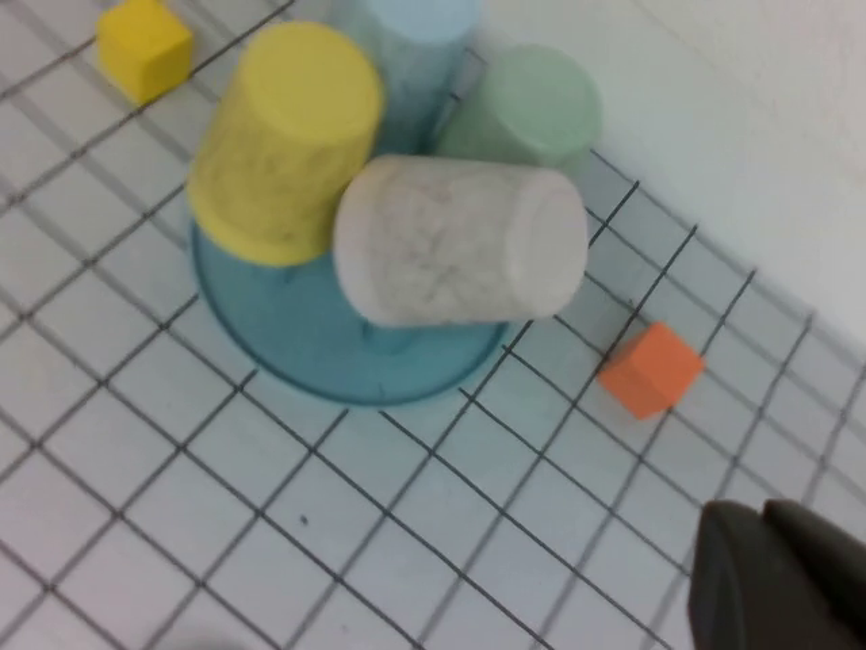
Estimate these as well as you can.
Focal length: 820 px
Is the orange cube at (650,367) or the cup longer in real life?

cup

Which horizontal direction in the frame leads the cup to the orange cube at (650,367)?

right

In this photo, would you say the orange cube at (650,367) is down or up from the cup?

down

